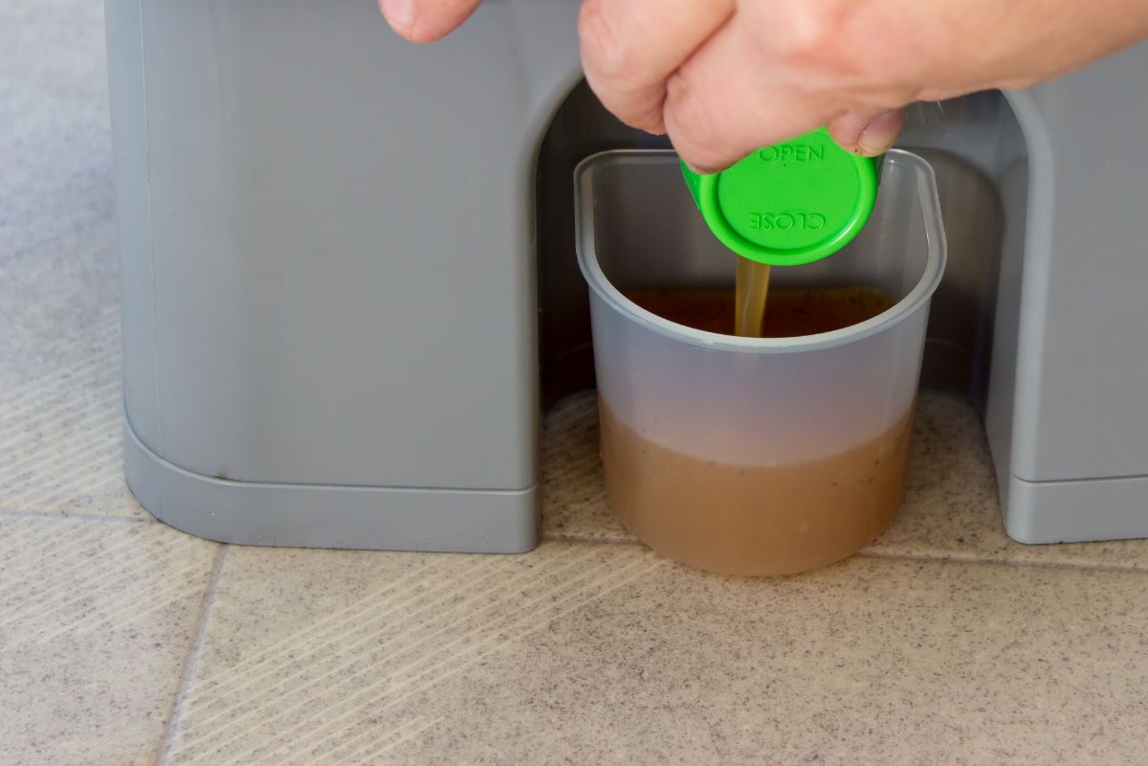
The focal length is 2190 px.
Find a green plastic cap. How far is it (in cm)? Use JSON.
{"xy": [787, 199], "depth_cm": 48.9}
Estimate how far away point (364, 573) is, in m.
0.529
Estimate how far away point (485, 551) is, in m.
0.535
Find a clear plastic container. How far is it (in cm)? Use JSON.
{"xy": [751, 398], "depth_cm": 49.4}
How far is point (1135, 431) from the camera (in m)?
0.522
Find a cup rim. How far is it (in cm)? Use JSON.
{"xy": [757, 343], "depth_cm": 48.3}
